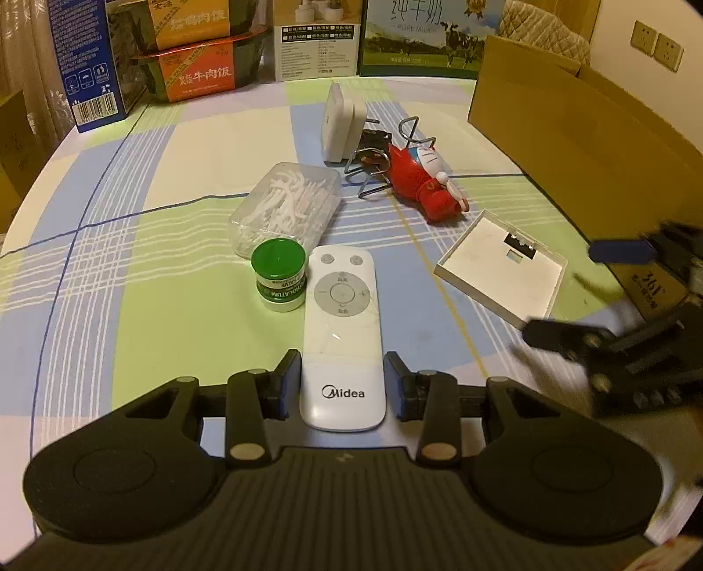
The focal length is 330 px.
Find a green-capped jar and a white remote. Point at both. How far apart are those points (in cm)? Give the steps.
Green-capped jar: pixel (279, 258), depth ≈ 18.1 cm
White remote: pixel (342, 391), depth ≈ 15.0 cm
Difference across the image ≈ 7.4 cm
Depth difference = 18.1 - 15.0 = 3.1 cm
Straight-line distance = √(difference across the image² + depth difference²) = √(7.4² + 3.1²) = 8.0 cm
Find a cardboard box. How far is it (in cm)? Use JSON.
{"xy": [609, 161], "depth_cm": 20.1}
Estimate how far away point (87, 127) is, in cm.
33.8
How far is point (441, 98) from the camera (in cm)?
42.3
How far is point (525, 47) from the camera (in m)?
0.291
